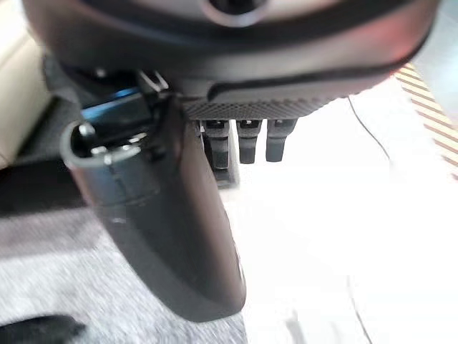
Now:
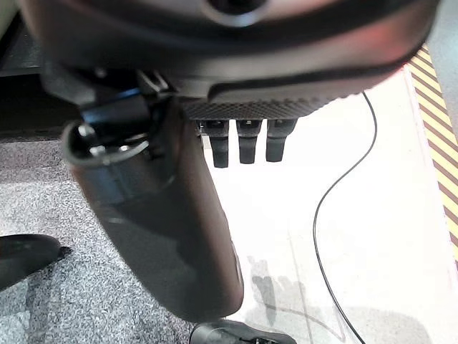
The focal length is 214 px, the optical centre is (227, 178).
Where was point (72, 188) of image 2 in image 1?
[89, 255]
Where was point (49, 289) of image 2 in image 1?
out of view
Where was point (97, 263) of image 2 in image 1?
[112, 340]
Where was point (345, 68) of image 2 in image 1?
on the gripper
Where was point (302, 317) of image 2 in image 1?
out of view
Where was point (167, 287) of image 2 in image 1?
on the gripper
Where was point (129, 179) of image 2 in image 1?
on the gripper
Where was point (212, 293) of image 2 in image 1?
on the gripper
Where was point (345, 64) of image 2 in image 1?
on the gripper
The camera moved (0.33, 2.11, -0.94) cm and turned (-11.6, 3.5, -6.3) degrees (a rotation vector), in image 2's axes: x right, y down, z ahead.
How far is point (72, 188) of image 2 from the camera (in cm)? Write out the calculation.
Match in image 1: (89, 255)
Lens distortion: small
Corrected for the turn = (89, 255) rotated by (11.6, -3.5, 6.3) degrees = (71, 195)
Disparity in y = 195 − 188 = 7 px, too small to triangulate
Depth ≈ 57.1 cm
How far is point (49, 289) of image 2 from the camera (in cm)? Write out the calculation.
Match in image 1: out of view, so can't triangulate
Depth ≈ 48.2 cm
